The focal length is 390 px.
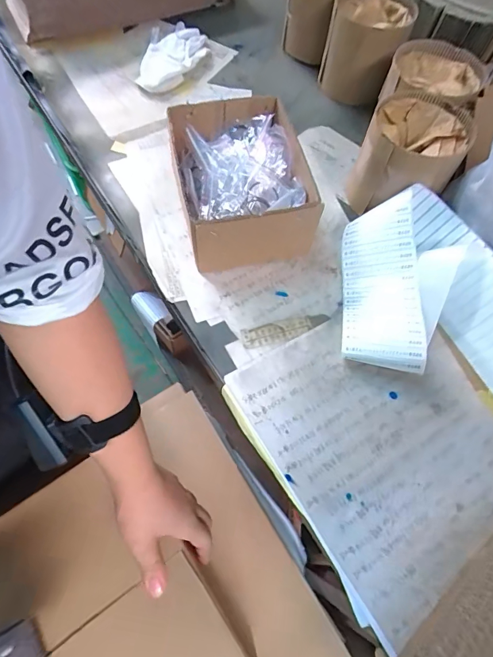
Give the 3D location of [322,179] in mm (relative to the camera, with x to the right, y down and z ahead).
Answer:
(111, -218, 577)

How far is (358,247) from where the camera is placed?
474 mm

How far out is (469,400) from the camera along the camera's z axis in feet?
1.377

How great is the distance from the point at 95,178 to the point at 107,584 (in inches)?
18.93

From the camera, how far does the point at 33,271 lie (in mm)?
245

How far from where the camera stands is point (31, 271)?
0.244 meters

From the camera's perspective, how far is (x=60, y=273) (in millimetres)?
259

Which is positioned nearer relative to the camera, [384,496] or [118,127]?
[384,496]

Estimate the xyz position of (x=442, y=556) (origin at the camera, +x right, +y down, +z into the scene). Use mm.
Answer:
(176, 205, 354)

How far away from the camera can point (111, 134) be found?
1.892ft

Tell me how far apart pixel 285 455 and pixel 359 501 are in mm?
80

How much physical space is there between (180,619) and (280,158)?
1.661 feet

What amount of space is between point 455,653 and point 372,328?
0.270 metres

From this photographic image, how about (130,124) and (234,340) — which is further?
(130,124)

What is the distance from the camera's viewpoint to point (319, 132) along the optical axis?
1.994 feet

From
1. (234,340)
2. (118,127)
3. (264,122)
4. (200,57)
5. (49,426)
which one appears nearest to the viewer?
(49,426)

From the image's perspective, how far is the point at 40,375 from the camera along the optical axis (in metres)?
0.305

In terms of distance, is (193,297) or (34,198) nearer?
(34,198)

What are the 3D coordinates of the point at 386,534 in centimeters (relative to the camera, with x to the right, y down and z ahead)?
(12.9, 19.0, 36.2)

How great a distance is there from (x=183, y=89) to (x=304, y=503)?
645 millimetres

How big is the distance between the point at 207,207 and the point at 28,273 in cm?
26.0

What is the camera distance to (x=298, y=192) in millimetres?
456

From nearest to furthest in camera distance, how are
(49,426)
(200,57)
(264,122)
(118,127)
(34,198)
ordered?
(34,198) < (49,426) < (264,122) < (118,127) < (200,57)
